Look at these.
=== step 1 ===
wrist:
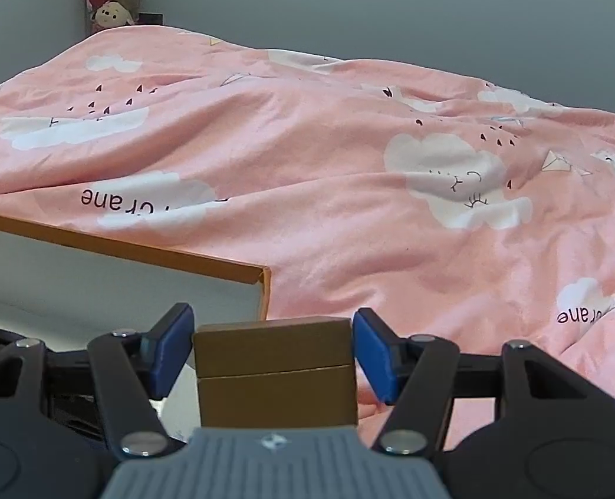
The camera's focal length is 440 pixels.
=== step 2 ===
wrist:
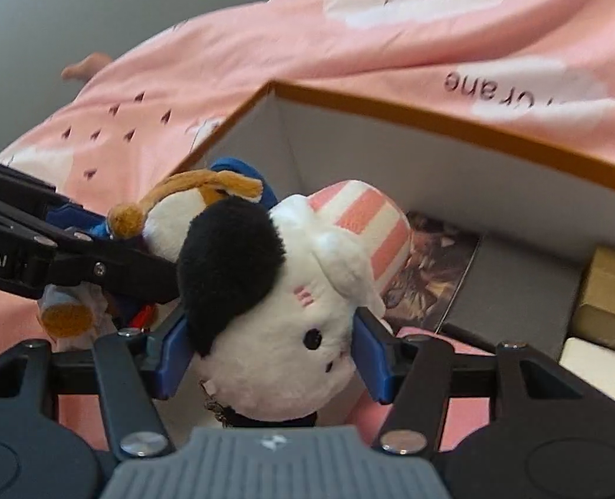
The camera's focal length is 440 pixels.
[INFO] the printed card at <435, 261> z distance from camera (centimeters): 28
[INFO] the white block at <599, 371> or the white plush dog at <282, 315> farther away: white block
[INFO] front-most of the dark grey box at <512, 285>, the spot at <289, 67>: dark grey box at <512, 285>
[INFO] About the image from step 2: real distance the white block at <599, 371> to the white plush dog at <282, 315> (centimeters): 19
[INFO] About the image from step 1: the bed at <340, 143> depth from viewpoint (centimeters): 49
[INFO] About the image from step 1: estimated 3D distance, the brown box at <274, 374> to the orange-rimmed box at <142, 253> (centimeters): 19
